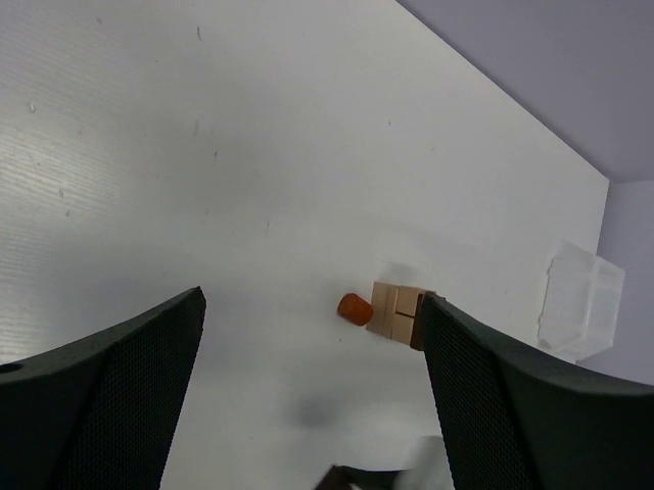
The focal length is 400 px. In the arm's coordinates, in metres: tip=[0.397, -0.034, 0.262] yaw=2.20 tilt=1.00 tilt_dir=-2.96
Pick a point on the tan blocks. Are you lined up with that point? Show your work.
Tan blocks: at (398, 311)
Where the gripper would land if lowered straight down: (166, 261)
Gap right in the image: about 0.240 m
Gap up in the image: about -0.061 m
Image right, in the arm's axes = (cos(yaw), sin(yaw)) = (cos(2.20), sin(2.20)) = (-0.589, 0.808)
Image up, in the arm's axes = (-sin(yaw), cos(yaw)) = (-0.808, -0.589)
Move = gap right * image right + gap up * image up = 0.240 * (-0.589, 0.808) + (-0.061) * (-0.808, -0.589) = (-0.092, 0.230) m
Goal = tip + move = (0.397, -0.034) + (-0.092, 0.230) = (0.305, 0.196) m
Distance to move = sqrt((-0.092)^2 + 0.230^2) = 0.248 m
Lined up (within 0.02 m)? 0.248 >= 0.02, so no
